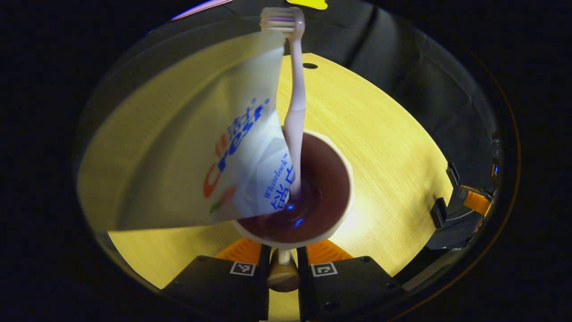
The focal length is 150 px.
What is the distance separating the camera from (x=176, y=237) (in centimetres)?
15.9

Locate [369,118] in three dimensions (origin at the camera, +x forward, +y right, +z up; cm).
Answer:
(26.7, 18.9, 11.7)

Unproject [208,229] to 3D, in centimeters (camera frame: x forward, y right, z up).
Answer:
(17.4, -11.8, -11.1)

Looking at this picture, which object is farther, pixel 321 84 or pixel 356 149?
pixel 321 84

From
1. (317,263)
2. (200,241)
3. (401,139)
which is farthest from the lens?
(401,139)

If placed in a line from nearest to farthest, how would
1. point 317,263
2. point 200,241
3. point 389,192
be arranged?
point 317,263 < point 200,241 < point 389,192

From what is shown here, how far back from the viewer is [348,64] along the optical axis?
483mm

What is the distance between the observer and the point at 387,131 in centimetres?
25.7

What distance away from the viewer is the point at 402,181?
21.2cm

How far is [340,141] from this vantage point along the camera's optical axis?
23.9 cm

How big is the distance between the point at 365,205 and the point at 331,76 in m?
0.387

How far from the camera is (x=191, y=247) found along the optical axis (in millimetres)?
157

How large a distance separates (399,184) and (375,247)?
139 mm

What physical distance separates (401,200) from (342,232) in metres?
0.141

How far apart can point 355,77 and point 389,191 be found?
0.410 m

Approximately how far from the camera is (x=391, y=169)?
22.1cm

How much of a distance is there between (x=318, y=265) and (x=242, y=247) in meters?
0.060

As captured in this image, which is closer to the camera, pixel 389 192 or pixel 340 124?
pixel 389 192

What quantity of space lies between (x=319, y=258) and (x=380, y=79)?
0.828 meters

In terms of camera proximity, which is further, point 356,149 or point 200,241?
point 356,149

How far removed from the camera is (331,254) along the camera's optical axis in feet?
0.261

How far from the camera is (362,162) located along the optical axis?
0.225 meters

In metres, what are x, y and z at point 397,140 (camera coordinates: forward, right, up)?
(0.250, 0.258, 0.064)
